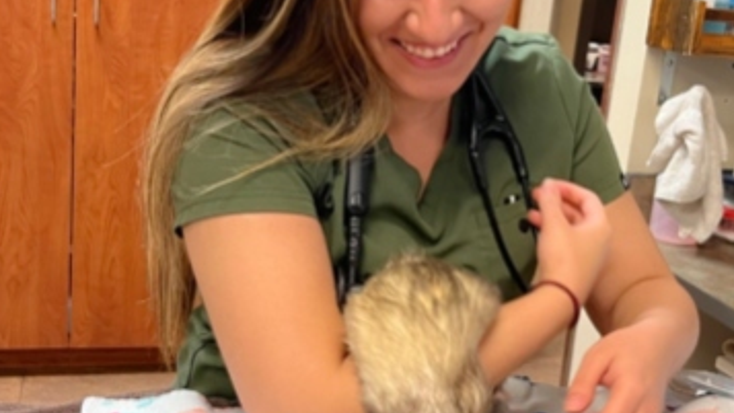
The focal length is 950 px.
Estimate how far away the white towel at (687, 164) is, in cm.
217.4
